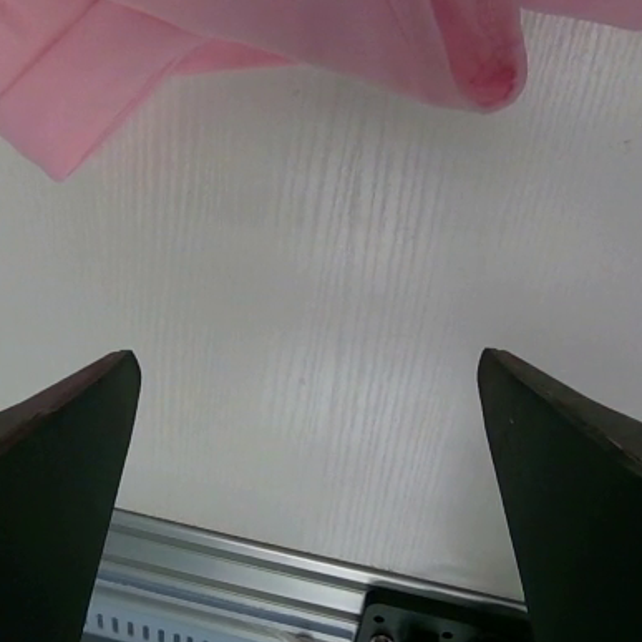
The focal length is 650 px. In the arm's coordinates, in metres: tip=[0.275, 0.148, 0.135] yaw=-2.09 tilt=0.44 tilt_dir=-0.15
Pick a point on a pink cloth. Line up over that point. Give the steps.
Pink cloth: at (47, 0)
Spot straight below the gripper: (363, 187)
Offset right in the image: about -0.105 m
Offset up in the image: about 0.071 m
Image right, in the arm's axes = (cos(yaw), sin(yaw)) = (cos(-2.09), sin(-2.09)) = (-0.496, -0.868)
Image up, in the arm's axes = (-sin(yaw), cos(yaw)) = (0.868, -0.496)
Move = offset right * image right + offset up * image up = -0.105 * (-0.496, -0.868) + 0.071 * (0.868, -0.496) = (0.114, 0.056) m
Goal = tip + move = (0.275, 0.148) + (0.114, 0.056) = (0.389, 0.204) m
Length of the move = sqrt(0.114^2 + 0.056^2) = 0.127 m
Lined up before moving (within 0.02 m)? 0.127 >= 0.02, so no
